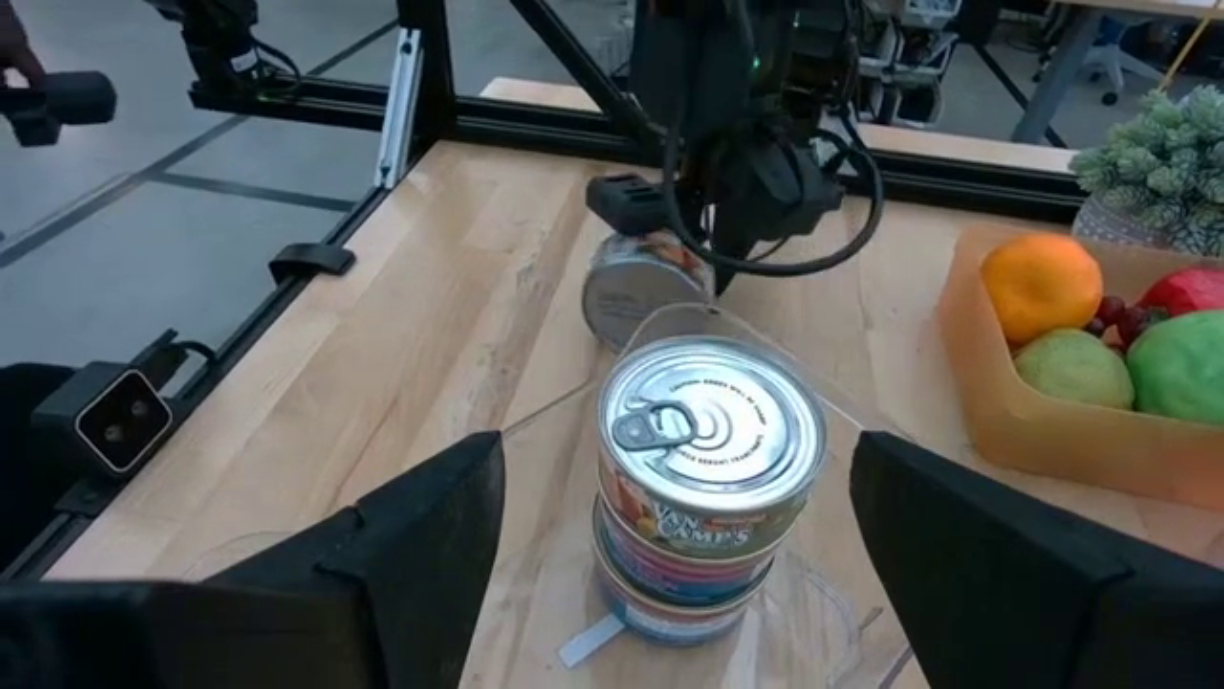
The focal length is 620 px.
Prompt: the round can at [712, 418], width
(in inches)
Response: 2.9

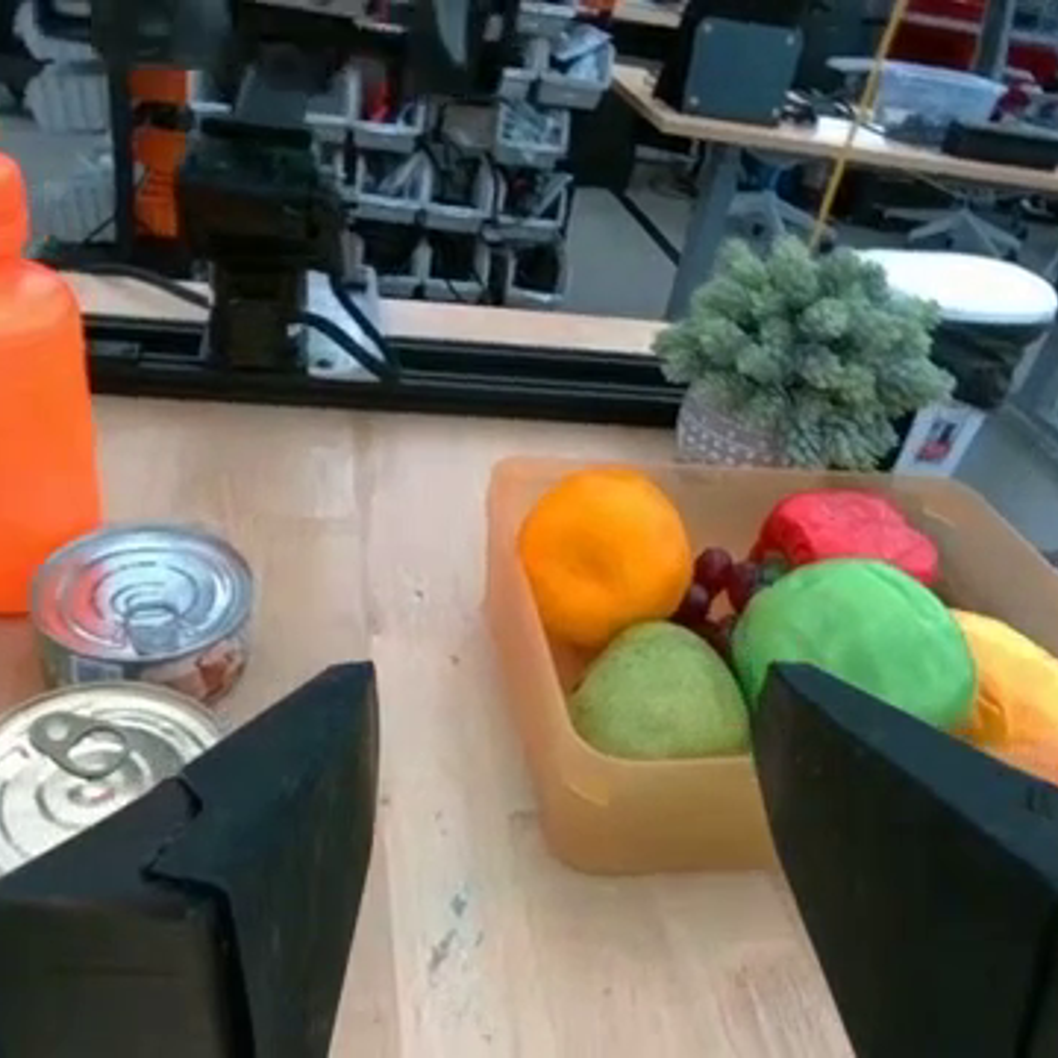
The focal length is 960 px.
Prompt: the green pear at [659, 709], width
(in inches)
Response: 2.2

